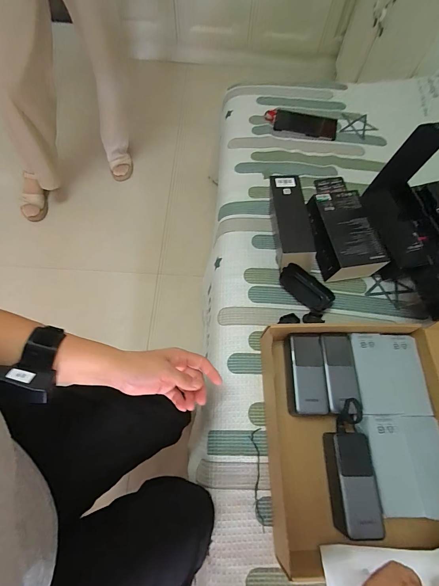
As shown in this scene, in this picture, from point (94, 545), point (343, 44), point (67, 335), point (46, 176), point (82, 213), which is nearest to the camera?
point (67, 335)

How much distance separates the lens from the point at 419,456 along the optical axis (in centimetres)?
44.0

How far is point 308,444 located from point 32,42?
3.734 feet

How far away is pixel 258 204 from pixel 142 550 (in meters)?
0.651

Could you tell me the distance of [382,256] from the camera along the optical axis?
571 millimetres

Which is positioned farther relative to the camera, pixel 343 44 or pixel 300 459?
pixel 343 44

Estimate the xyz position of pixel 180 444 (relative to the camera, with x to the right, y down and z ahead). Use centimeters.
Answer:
(-10.7, 41.5, 81.0)

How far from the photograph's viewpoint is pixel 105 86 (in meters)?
1.015

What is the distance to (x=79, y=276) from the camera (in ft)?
3.714

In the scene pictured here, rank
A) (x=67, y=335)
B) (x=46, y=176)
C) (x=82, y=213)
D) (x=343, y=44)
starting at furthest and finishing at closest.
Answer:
(x=82, y=213) > (x=343, y=44) > (x=46, y=176) > (x=67, y=335)

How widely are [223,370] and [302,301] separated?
208mm

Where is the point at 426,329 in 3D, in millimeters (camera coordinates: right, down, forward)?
(345, 61, 493)

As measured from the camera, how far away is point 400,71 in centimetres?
118.0

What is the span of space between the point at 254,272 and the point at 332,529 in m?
0.438

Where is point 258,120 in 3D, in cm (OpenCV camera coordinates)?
(10.8, -47.2, 81.1)

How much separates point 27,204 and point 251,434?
1152 mm

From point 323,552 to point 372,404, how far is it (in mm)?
210

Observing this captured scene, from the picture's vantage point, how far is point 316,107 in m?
0.849

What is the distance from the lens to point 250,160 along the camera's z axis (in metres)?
0.767

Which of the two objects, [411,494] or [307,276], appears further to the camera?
[307,276]

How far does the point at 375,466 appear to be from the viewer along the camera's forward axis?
16.93 inches

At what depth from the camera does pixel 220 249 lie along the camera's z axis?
25.78 inches
